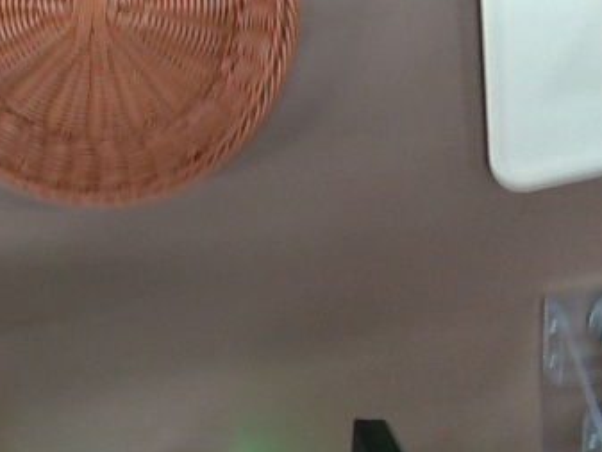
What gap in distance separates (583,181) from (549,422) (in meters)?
0.275

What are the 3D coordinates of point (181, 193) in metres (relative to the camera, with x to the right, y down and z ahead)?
(-0.104, -0.028, 0.588)

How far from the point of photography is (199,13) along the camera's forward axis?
50.9cm

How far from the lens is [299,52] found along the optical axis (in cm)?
55.0

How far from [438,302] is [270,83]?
294mm

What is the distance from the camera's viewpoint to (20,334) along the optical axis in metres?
0.626

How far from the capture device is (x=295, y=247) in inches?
24.79

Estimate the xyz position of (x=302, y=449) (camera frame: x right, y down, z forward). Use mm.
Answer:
(0, 234, 740)

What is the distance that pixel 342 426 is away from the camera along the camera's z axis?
732 mm

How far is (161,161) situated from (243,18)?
0.126 m

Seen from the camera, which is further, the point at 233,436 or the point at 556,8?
the point at 233,436

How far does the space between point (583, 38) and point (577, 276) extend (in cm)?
22.6

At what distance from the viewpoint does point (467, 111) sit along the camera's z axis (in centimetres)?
59.6

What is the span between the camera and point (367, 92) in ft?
1.885

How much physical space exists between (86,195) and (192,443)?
322 mm

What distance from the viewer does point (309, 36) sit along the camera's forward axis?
1.790ft

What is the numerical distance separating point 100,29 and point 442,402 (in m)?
0.498

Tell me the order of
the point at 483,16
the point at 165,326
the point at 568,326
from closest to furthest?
the point at 483,16, the point at 165,326, the point at 568,326

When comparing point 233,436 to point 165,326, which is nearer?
point 165,326

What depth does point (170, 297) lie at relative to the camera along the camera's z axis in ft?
2.077

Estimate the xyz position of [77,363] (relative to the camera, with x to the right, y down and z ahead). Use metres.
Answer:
(-0.216, 0.133, 0.650)

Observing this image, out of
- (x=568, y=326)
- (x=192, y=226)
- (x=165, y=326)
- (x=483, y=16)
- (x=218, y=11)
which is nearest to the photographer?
(x=218, y=11)

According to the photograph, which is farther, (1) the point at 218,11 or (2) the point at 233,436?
(2) the point at 233,436
